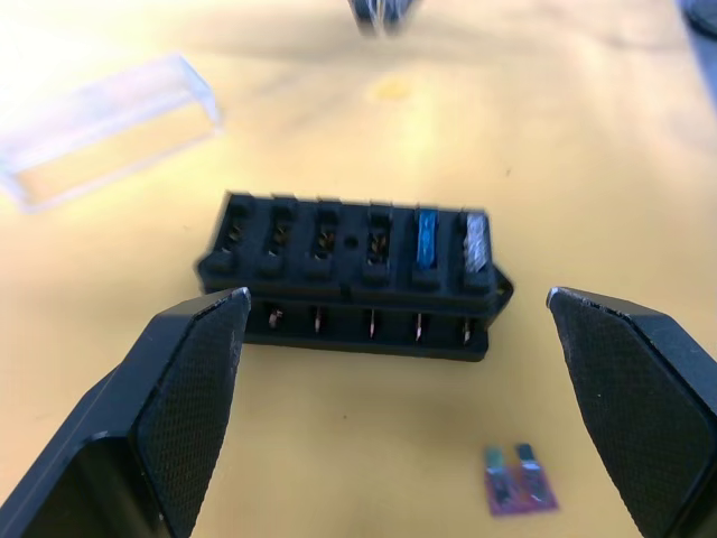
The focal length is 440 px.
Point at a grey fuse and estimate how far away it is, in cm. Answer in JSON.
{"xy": [476, 240], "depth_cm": 13.4}
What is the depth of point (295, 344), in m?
0.144
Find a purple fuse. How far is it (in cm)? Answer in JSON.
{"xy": [512, 483], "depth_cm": 12.2}
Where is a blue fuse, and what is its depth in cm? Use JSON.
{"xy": [431, 238], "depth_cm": 13.4}
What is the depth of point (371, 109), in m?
0.218
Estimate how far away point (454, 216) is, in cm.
14.2
